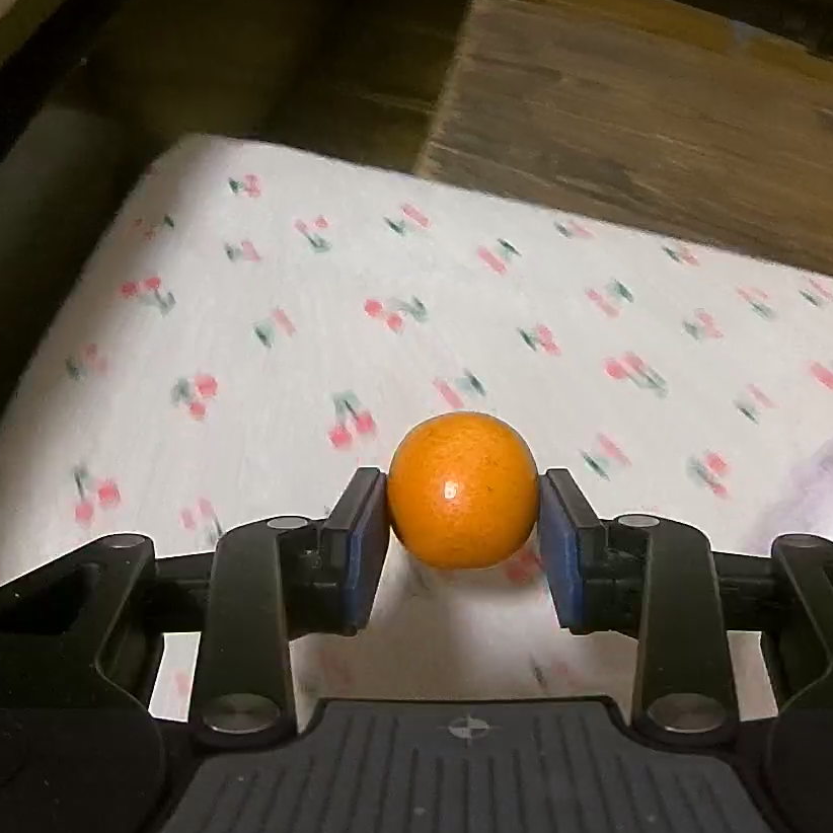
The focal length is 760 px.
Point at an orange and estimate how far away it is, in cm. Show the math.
Location: (461, 482)
Edges: (462, 412), (462, 568)
Size in the image = 568 - 412 = 156 px
True size: about 3.1 cm
Distance from the camera = focal length * true size / size in the image = 760 * 3.1 / 156 = 15.1 cm
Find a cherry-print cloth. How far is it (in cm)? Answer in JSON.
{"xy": [270, 309], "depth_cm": 23.8}
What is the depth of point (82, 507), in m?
0.19
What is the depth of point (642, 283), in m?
0.27
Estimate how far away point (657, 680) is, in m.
0.07
